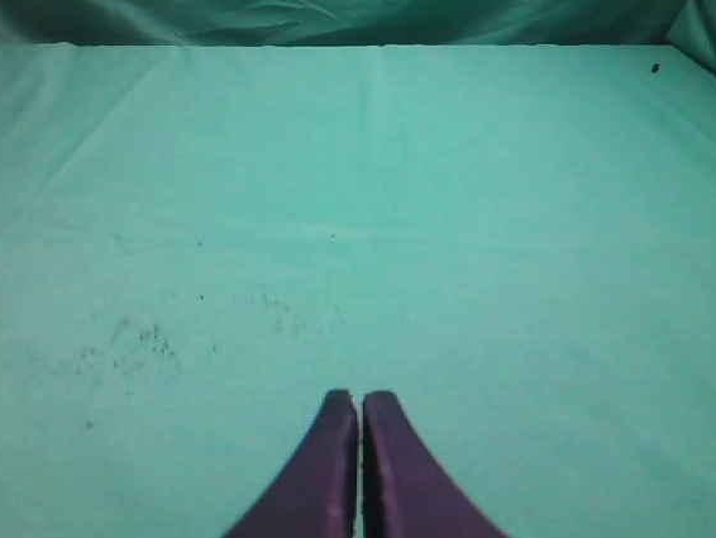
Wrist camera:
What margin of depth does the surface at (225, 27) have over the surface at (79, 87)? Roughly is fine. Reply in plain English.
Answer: The surface at (225, 27) sits deeper in the scene than the surface at (79, 87), by 103 millimeters.
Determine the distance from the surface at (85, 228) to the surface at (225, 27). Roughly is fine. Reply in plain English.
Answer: The Euclidean distance from the surface at (85, 228) to the surface at (225, 27) measures 387 millimeters.
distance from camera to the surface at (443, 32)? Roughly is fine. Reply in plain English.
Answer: Seen from the camera, the surface at (443, 32) lies at a depth of 665 millimeters.
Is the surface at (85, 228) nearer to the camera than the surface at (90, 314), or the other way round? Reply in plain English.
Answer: The surface at (90, 314) and the surface at (85, 228) differ in depth, and the closer of them is the surface at (90, 314).
